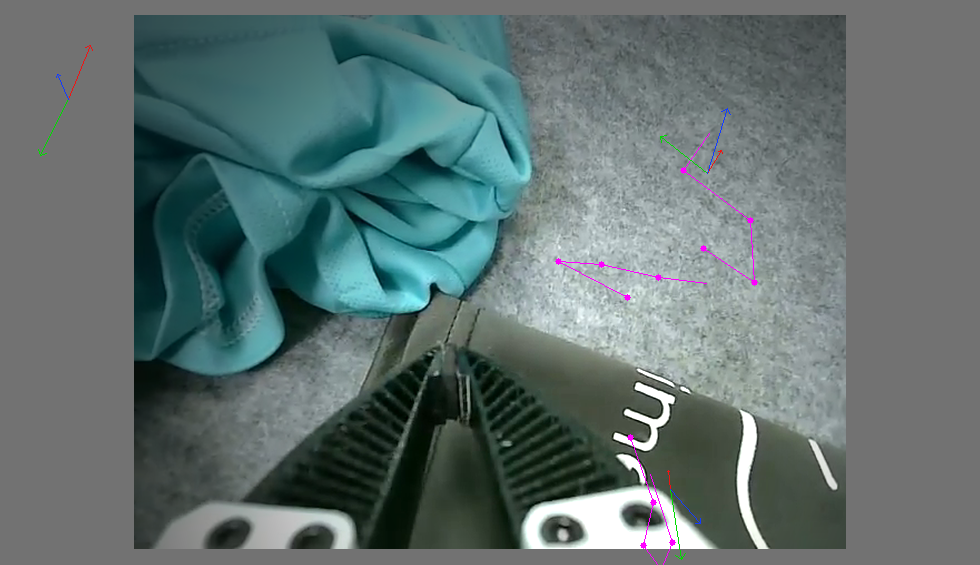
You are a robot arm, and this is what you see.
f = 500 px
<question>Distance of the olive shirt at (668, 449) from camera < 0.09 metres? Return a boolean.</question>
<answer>False</answer>
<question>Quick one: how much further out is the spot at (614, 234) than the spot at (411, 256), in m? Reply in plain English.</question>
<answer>The spot at (614, 234) is more remote from the camera than the spot at (411, 256) by 0.030 metres.</answer>
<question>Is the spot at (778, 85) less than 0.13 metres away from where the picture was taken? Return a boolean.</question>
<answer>False</answer>
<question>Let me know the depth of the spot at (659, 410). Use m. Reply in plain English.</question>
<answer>The picture puts the spot at (659, 410) at a depth of 0.146 metres.</answer>
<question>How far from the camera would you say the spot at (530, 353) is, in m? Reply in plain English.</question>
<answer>The depth of the spot at (530, 353) is 0.147 metres.</answer>
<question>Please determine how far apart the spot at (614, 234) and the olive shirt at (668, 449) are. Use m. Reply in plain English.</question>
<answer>Going straight from the spot at (614, 234) to the olive shirt at (668, 449) covers 0.079 metres.</answer>
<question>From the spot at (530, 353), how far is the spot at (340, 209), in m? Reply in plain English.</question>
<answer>As the crow flies, the spot at (530, 353) to the spot at (340, 209) is 0.070 metres.</answer>
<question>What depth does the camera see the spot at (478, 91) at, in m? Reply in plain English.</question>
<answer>The spot at (478, 91) lies at roughly 0.146 metres from the camera.</answer>
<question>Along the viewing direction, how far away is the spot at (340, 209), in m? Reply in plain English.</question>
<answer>From the viewpoint of this photo, the spot at (340, 209) is 0.148 metres away.</answer>
